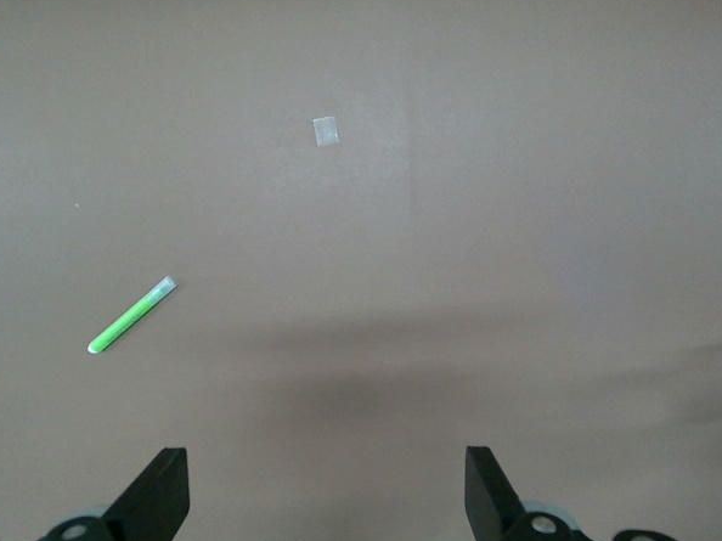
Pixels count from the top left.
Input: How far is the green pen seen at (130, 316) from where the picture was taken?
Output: 21.7 inches.
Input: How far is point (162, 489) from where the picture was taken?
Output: 5.1 inches.
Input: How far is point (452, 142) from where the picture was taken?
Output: 20.8 inches.
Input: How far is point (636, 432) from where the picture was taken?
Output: 22.0 inches.
